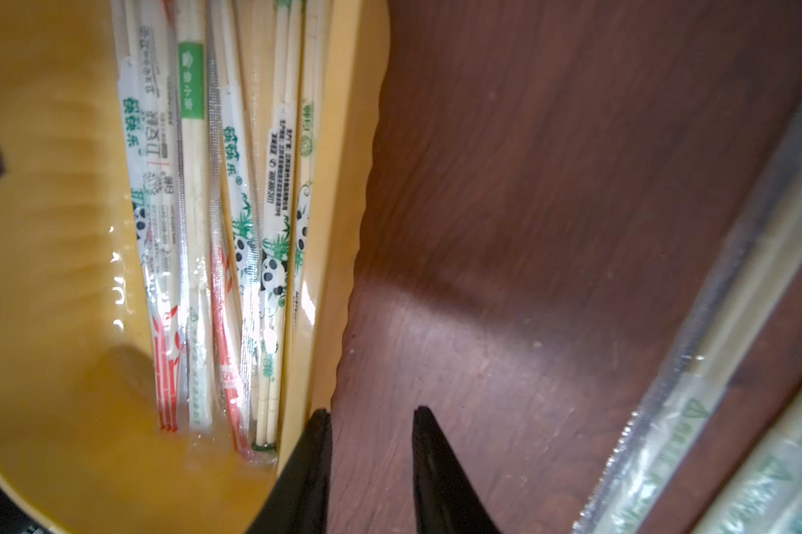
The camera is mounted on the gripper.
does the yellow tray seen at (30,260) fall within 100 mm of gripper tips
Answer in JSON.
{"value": false}

